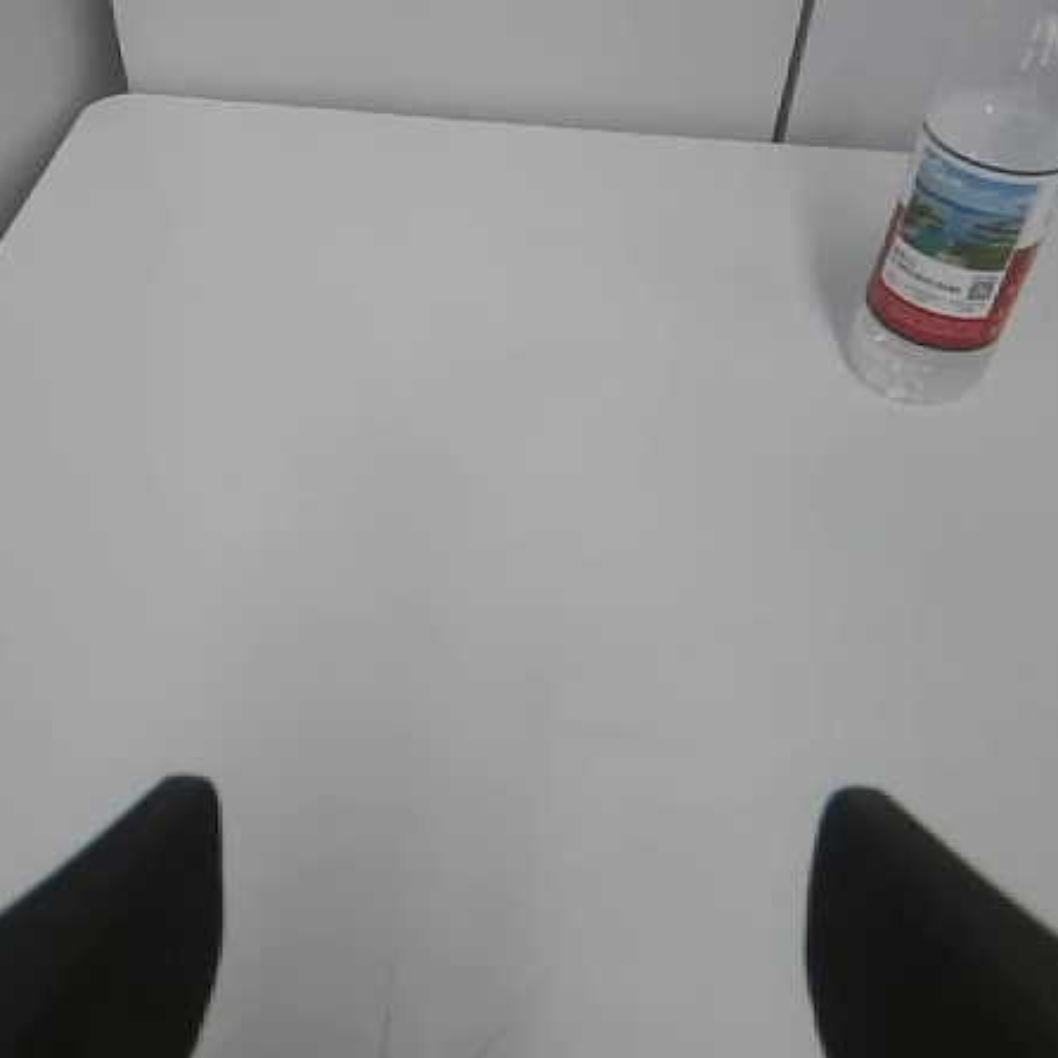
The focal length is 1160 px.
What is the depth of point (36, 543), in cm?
45.1
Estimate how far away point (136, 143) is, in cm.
66.2
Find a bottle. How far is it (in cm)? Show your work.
Location: (1014, 112)
Opposite edges: (912, 167), (1046, 221)
Size in pixels = √((1046 − 912)² + (221 − 167)²) = 144 px
Actual size ≈ 5.6 cm
Distance from the camera = focal length × actual size ÷ size in pixels = 1160 × 5.6 ÷ 144 = 45.1 cm
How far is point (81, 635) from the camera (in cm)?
42.2
